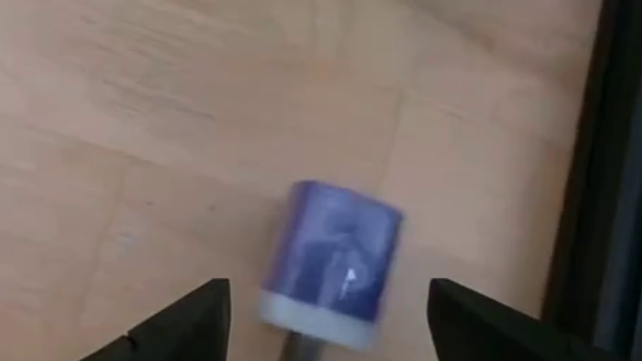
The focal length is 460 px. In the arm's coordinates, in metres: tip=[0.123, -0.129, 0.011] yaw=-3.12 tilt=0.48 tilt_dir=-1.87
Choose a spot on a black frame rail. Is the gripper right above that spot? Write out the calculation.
Black frame rail: at (634, 162)
Spot straight below the gripper: (325, 295)
Offset right in the picture ≈ 0.104 m
Offset up in the picture ≈ 0.039 m
Picture right, in the arm's axes = (cos(yaw), sin(yaw)) = (cos(-3.12), sin(-3.12)) = (-1.000, -0.022)
Picture up, in the arm's axes = (-sin(yaw), cos(yaw)) = (0.022, -1.000)
Move = offset right * picture right + offset up * picture up = 0.104 * (-1.000, -0.022) + 0.039 * (0.022, -1.000) = (-0.103, -0.041) m
Target = tip + move = (0.123, -0.129) + (-0.103, -0.041) = (0.020, -0.170) m
Distance to move = sqrt((-0.103)^2 + (-0.041)^2) = 0.111 m
Lined up (within 0.02 m)? 0.111 >= 0.02, so no
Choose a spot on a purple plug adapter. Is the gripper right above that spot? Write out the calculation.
Purple plug adapter: at (332, 264)
Spot straight below the gripper: (325, 295)
Offset right in the picture ≈ 0.002 m
Offset up in the picture ≈ 0.007 m
Picture right, in the arm's axes = (cos(yaw), sin(yaw)) = (cos(-3.12), sin(-3.12)) = (-1.000, -0.022)
Picture up, in the arm's axes = (-sin(yaw), cos(yaw)) = (0.022, -1.000)
Move = offset right * picture right + offset up * picture up = 0.002 * (-1.000, -0.022) + 0.007 * (0.022, -1.000) = (-0.002, -0.007) m
Target = tip + move = (0.123, -0.129) + (-0.002, -0.007) = (0.121, -0.136) m
Distance to move = sqrt((-0.002)^2 + (-0.007)^2) = 0.007 m
Lined up (within 0.02 m)? 0.007 < 0.02, so yes
